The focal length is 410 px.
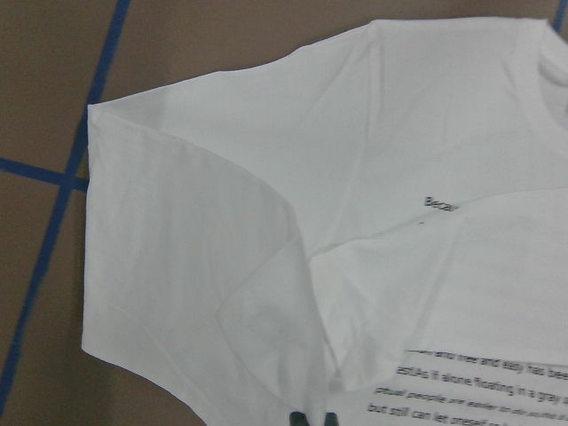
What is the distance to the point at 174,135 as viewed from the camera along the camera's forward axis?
334 mm

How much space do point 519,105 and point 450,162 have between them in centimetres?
8.7

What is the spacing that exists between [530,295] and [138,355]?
339 mm

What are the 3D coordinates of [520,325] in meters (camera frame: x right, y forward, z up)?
(0.209, 0.365, -0.097)

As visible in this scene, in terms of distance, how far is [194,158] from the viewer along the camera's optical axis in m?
0.33

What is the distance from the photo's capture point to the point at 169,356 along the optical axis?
0.32m

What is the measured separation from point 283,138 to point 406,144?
10.6 cm

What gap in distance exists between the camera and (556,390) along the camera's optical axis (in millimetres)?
365

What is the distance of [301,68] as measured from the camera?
0.35m

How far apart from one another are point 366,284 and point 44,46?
1.054 ft

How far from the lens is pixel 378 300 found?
0.35 meters

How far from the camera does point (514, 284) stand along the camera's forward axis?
1.198ft

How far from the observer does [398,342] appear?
34.6 centimetres

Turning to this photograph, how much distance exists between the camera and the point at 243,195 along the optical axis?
324 mm

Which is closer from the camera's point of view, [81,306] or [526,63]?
[81,306]

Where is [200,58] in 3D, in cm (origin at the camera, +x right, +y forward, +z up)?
(-6.9, 34.0, 13.0)

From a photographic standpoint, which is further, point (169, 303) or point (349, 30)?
point (349, 30)

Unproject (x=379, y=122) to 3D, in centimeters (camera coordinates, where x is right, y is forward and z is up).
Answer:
(8.2, 35.7, 8.1)

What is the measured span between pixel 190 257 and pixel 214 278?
26mm

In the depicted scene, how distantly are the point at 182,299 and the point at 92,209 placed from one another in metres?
0.10

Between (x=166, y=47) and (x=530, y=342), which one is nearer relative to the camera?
(x=166, y=47)
